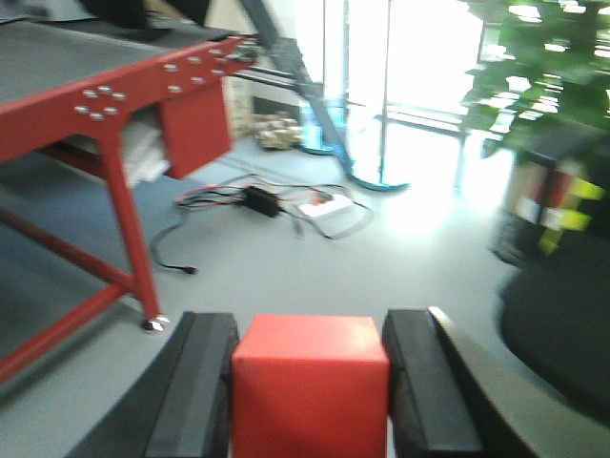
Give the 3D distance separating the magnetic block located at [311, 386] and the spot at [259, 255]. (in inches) Roughly 67.4 in
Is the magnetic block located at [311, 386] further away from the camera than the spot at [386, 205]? Nope
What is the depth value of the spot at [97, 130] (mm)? Roughly 1092 mm
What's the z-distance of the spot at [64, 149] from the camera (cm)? Roughly 128.2 cm
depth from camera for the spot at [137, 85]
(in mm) Roughly 1151 mm
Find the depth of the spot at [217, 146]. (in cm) Roughly 148.9 cm
